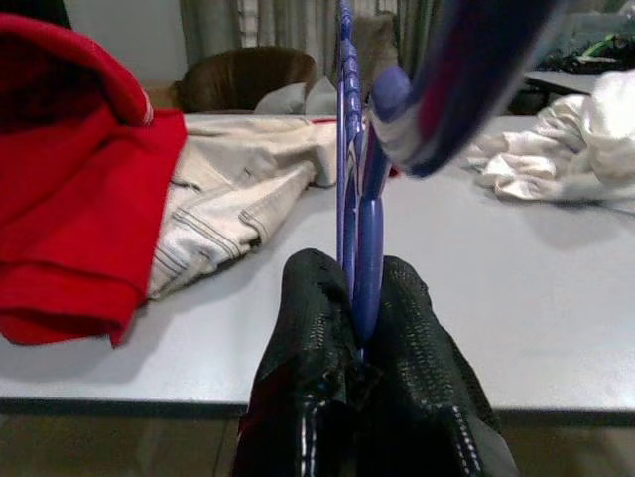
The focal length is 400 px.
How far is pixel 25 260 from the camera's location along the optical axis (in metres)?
0.26

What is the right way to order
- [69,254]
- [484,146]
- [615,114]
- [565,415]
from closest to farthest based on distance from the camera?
[565,415], [69,254], [615,114], [484,146]

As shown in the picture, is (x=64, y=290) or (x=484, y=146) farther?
(x=484, y=146)

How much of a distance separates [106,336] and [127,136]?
0.19 metres

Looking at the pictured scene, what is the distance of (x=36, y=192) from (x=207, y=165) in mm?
142

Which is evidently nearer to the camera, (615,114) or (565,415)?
(565,415)

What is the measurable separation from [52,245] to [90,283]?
4.5 cm

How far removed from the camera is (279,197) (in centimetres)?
38.0

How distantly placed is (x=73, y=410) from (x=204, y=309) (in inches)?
3.68

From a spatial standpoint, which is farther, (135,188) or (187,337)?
(135,188)

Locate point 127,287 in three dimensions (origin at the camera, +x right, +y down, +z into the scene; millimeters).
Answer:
(-116, 32, 248)

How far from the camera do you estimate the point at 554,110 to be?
0.52 metres

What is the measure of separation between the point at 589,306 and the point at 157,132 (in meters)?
0.39

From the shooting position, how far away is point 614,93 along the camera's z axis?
1.515 ft

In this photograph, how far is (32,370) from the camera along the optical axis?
9.38 inches

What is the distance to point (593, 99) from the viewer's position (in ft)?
1.55

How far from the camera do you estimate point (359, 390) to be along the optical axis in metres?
0.06

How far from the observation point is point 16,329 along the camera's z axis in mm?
248

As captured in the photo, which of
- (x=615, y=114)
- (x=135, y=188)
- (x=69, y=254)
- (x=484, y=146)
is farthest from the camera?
(x=484, y=146)

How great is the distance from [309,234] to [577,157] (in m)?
0.33

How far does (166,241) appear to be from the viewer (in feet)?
0.93

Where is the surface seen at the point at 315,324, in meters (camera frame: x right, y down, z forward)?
(0.000, 0.014, 0.062)

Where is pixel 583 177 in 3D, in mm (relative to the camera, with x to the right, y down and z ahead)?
(284, -61, 428)
